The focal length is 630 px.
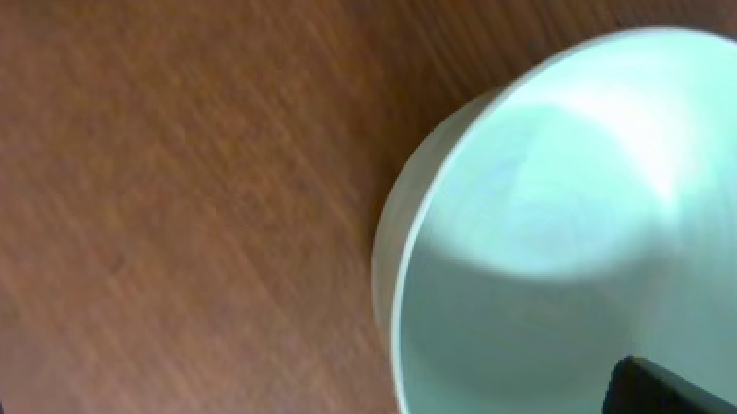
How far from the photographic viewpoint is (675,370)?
188 mm

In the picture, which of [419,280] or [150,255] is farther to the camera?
[419,280]

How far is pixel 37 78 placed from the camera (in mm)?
140

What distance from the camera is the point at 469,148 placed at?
0.174 meters

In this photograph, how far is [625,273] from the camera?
0.644 feet

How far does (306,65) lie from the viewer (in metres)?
0.159

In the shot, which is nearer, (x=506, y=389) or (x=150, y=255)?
(x=150, y=255)

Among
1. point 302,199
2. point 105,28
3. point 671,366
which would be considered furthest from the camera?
point 671,366

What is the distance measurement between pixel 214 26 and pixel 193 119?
0.93 inches

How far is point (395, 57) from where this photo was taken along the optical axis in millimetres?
166

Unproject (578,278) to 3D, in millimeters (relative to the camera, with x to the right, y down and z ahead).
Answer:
(61, 21, 193)

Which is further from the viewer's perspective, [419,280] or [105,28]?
[419,280]

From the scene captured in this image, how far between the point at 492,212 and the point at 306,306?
58mm

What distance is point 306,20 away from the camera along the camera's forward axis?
6.19 inches

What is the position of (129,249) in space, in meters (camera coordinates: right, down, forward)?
(-0.059, 0.011, 0.153)

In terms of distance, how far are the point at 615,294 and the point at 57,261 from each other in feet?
0.513

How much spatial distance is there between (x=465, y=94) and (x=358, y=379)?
84 mm

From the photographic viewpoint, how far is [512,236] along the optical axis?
0.606ft

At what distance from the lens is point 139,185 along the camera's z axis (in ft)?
0.495

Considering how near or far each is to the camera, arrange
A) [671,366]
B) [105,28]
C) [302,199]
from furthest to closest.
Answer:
[671,366]
[302,199]
[105,28]

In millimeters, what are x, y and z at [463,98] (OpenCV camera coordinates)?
(26, -30, 174)

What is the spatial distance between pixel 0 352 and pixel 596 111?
0.169 metres
